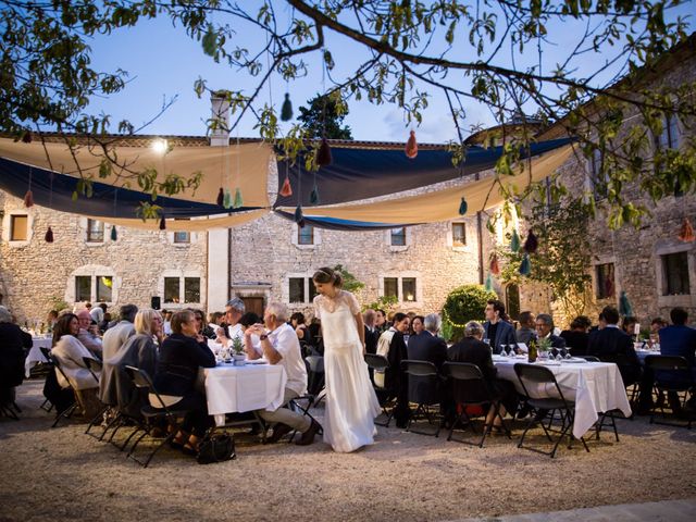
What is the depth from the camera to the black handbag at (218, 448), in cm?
464.1
